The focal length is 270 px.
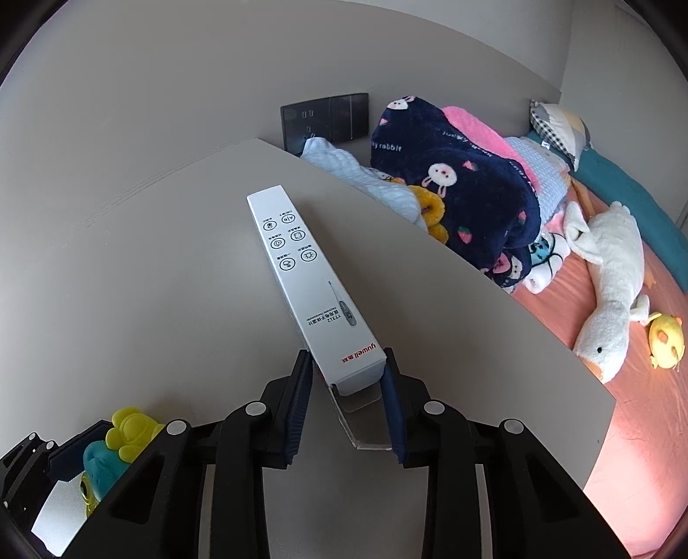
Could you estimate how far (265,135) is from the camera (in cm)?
34.2

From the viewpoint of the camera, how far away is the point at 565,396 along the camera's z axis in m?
0.110

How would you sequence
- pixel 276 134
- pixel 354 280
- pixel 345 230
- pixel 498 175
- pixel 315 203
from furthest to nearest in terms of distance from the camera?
pixel 276 134 → pixel 498 175 → pixel 315 203 → pixel 345 230 → pixel 354 280

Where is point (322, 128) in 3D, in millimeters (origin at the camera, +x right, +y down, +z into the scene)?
(-35, -246, 387)

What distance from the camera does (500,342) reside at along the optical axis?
13.6cm

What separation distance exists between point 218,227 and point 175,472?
0.193m

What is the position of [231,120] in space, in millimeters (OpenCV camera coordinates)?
(-150, -216, 293)

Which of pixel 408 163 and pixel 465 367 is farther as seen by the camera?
pixel 408 163

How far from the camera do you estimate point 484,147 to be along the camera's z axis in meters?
0.345

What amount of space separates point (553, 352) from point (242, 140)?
1.370 feet

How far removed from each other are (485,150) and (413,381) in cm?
38.8

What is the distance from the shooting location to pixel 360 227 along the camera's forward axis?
0.198m

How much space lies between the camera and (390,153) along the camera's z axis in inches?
14.96

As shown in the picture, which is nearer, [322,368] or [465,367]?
[322,368]

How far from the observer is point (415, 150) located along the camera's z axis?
356mm

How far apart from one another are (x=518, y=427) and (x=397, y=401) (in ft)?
0.140

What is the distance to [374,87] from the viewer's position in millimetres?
395

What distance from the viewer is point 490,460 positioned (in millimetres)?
60

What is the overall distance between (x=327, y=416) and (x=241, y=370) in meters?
0.050

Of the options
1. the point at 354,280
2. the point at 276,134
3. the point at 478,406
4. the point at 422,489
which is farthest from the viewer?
the point at 276,134

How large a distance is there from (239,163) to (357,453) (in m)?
0.309

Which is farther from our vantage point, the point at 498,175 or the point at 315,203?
the point at 498,175

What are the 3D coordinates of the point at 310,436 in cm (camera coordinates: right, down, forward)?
(-1.6, 7.2, 10.8)
